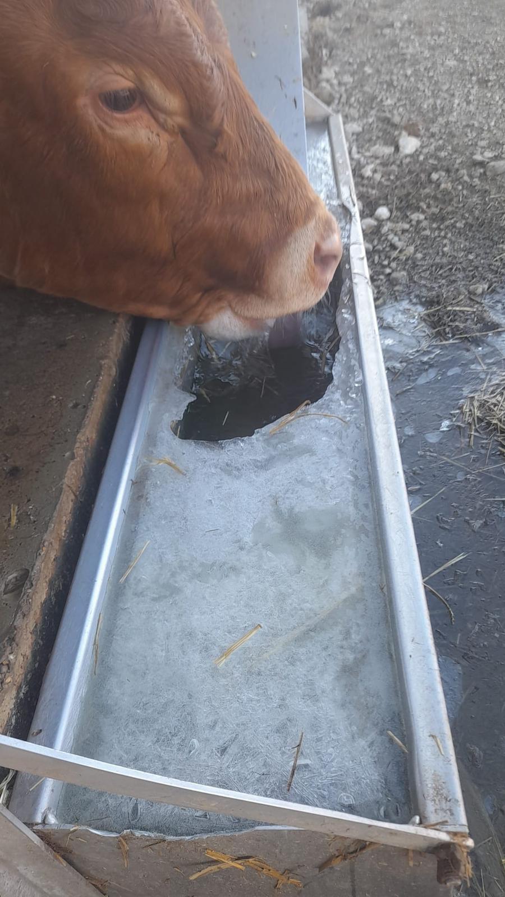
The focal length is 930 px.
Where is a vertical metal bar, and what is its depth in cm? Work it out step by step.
Location: (399, 551)
Edges: (334, 116), (442, 826)
Size in pixels = sqrt((442 - 334)^2 + (826 - 116)^2) = 718 px
Physical size: about 90.0 cm
Distance = focal length * physical size / size in pixels = 930 * 90.0 / 718 = 116.6 cm
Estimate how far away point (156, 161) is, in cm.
127.7
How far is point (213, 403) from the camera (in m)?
1.62
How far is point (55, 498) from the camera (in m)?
1.28
